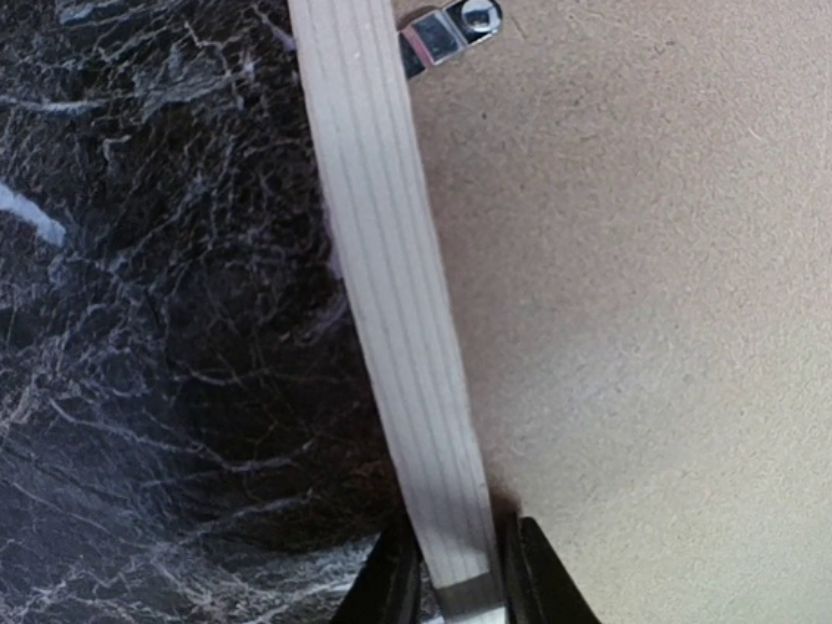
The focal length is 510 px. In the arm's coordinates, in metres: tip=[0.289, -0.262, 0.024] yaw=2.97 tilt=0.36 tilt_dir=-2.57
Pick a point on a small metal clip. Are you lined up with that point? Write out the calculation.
Small metal clip: at (453, 31)
Where the gripper would land: (462, 539)
Error right in the picture ≈ 0.000 m
Error up in the picture ≈ 0.095 m
Picture right, in the arm's axes = (cos(yaw), sin(yaw)) = (cos(2.97), sin(2.97)) = (-0.985, 0.171)
Picture up, in the arm's axes = (-sin(yaw), cos(yaw)) = (-0.171, -0.985)
Move = error right × picture right + error up × picture up = 0.000 × (-0.985, 0.171) + 0.095 × (-0.171, -0.985) = (-0.016, -0.094) m
Target = tip + move = (0.289, -0.262) + (-0.016, -0.094) = (0.273, -0.356) m
Distance to move = √((-0.016)² + (-0.094)²) = 0.095 m
Lined up (within 0.02 m)? 0.095 ≥ 0.02, so no
